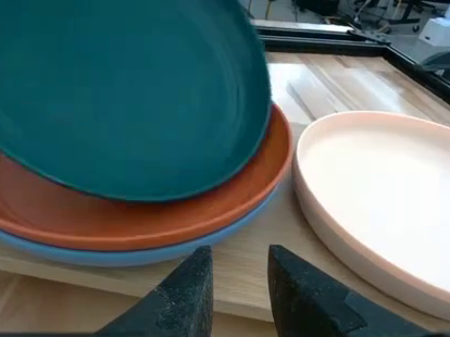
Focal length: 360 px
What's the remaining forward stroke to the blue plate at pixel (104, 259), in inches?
1.3 in
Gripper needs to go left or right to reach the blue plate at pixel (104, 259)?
Left
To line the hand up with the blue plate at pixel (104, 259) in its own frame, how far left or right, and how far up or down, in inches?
Left: 2.2 in, down: 0.8 in
